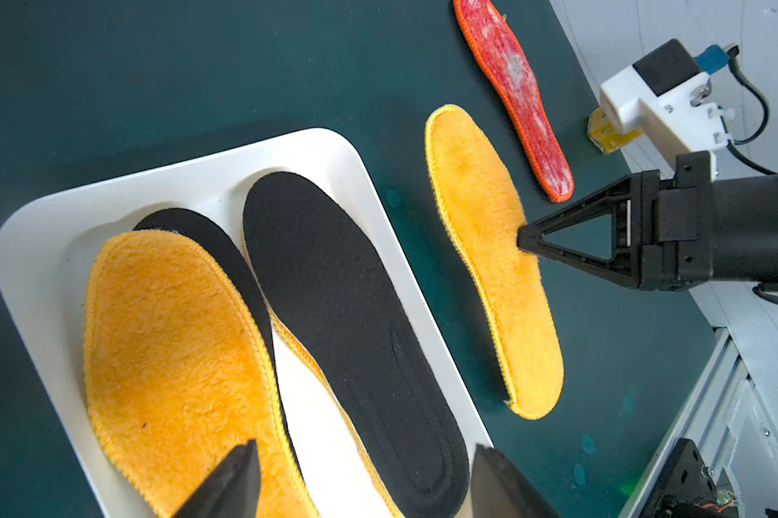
tcp to the black insole near (338,319) along the approach axis, how far
In millimetres, please.
118
Operator question: is the orange-yellow insole near (176,355) on the right of the gripper?
Nope.
What lateral offset do the fingertips have to make up to be aligned with the black insole near (338,319)? In millimetres, please.
left 19
For alignment with the storage box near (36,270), how should the TCP move across and up or down in its own frame? In millimetres, please.
left 150 and up 17
What distance along the pointing axis separates the jaws from the storage box? In millimetres, please.
78
